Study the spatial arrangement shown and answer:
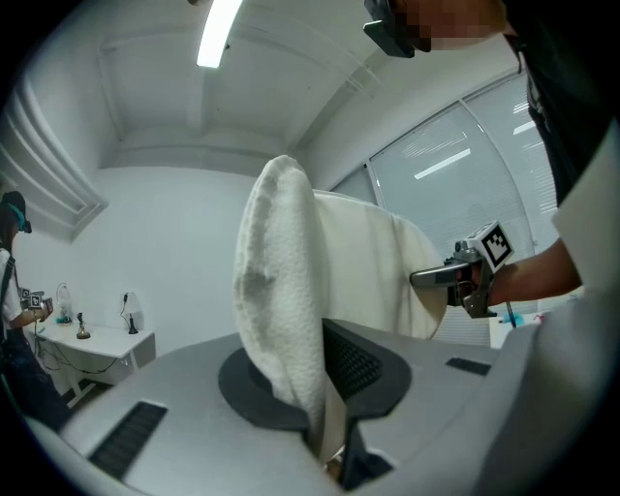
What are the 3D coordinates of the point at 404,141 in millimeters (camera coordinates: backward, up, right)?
(-1103, 1044, 919)

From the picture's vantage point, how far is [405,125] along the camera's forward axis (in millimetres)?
1085

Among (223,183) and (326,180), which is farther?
(326,180)

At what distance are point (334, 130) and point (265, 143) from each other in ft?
3.747

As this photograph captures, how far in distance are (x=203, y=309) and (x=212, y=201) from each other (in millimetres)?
1186

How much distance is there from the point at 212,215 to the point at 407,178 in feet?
6.637

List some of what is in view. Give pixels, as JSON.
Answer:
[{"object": "cushion", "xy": [280, 292]}]

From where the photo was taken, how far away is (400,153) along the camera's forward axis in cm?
115.5

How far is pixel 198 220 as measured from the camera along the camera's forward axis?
1341mm

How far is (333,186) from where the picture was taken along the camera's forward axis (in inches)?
76.28

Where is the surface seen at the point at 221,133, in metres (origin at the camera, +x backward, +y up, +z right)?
(-1.704, 1.779, -1.382)

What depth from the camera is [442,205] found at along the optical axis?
2.978 ft

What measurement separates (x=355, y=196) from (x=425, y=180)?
0.796m

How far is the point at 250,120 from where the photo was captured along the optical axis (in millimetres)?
1760

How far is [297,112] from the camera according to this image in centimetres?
178.8

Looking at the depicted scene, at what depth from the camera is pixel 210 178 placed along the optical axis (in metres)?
1.471

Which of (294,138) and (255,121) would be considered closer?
(255,121)

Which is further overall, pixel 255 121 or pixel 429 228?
pixel 255 121
